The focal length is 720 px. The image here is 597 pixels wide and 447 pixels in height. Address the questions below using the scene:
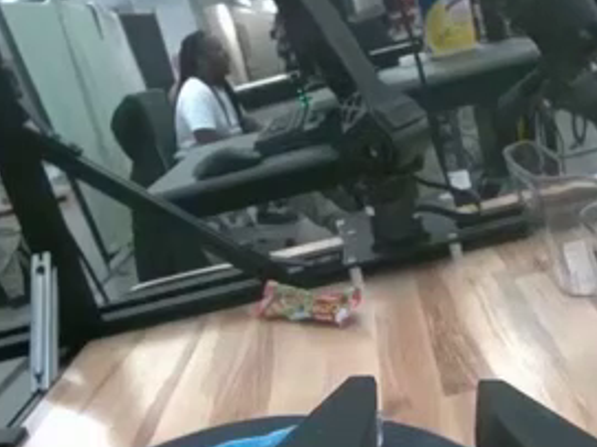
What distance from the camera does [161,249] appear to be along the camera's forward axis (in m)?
0.87

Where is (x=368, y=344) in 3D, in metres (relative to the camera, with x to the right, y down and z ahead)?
(0.060, 0.103, 0.596)

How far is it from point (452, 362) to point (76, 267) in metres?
0.45

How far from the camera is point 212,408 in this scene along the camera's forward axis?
0.56 metres

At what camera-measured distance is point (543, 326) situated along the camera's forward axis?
0.54 metres

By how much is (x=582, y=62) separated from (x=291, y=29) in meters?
0.30

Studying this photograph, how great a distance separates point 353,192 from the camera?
768 mm

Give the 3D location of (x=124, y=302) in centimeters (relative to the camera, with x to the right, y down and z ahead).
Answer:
(-19.9, 9.3, 84.2)

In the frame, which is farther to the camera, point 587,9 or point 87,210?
point 87,210

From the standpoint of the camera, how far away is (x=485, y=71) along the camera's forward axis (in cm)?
134.4

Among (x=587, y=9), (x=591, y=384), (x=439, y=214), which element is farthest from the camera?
(x=439, y=214)

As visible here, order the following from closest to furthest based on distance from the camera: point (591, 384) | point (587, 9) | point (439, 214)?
point (591, 384), point (587, 9), point (439, 214)

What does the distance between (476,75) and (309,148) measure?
66.4 centimetres

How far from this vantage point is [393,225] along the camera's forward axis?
75.4cm

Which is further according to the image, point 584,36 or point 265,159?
point 265,159

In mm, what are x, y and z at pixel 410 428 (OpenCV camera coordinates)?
(72, 132, 447)

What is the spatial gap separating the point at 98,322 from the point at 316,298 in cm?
25.5

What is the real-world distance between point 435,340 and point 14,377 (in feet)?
1.48

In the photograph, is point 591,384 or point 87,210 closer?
point 591,384

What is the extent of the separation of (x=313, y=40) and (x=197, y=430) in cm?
40.2

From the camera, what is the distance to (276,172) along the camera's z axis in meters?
0.78

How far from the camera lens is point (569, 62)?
1.905ft

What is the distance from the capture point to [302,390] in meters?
0.55
